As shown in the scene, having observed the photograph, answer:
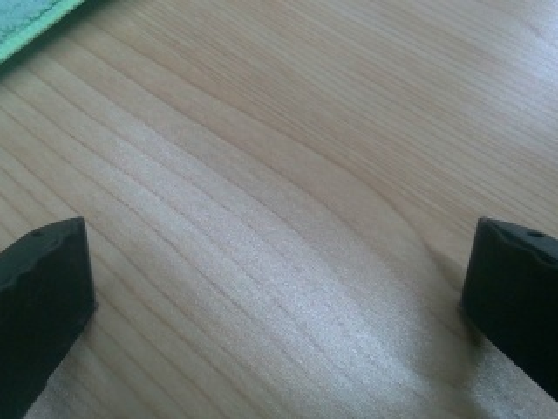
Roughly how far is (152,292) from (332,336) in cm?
4.7

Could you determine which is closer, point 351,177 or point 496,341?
point 496,341

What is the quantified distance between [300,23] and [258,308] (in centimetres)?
10.7

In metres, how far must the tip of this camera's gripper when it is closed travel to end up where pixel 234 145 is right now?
0.029

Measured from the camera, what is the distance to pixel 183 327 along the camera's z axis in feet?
0.305

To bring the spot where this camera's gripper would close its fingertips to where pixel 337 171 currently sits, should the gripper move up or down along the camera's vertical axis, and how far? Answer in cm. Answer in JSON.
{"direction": "up", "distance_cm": 1.8}

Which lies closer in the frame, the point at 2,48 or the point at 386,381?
the point at 386,381

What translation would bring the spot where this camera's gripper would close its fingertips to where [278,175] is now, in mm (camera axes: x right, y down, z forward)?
(1, -17, 2)

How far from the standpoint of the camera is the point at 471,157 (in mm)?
123

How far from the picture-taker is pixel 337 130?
0.405ft

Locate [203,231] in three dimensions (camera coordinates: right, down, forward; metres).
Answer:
(-0.021, 0.006, 0.105)

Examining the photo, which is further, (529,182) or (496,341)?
(529,182)

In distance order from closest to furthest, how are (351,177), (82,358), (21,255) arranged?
1. (21,255)
2. (82,358)
3. (351,177)

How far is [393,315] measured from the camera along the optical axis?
99 mm

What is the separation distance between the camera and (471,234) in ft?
0.364

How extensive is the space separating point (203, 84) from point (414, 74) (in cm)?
7.4

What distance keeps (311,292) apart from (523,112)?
9.6 centimetres

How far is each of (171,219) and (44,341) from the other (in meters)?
0.047

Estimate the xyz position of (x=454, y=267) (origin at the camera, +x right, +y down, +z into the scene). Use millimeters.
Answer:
(47, 16, 106)

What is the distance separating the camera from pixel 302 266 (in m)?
0.103

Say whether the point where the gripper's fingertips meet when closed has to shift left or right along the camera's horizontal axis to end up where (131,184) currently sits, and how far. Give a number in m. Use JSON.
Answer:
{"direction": "left", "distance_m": 0.042}

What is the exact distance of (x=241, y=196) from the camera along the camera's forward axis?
0.110 meters

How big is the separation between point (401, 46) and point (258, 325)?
0.368 feet

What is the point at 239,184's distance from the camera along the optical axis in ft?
0.367

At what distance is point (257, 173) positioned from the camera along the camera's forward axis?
0.114 meters

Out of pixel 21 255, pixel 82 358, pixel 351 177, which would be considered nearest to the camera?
pixel 21 255

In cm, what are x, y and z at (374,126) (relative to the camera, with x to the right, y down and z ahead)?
(3.0, -2.7, 12.5)
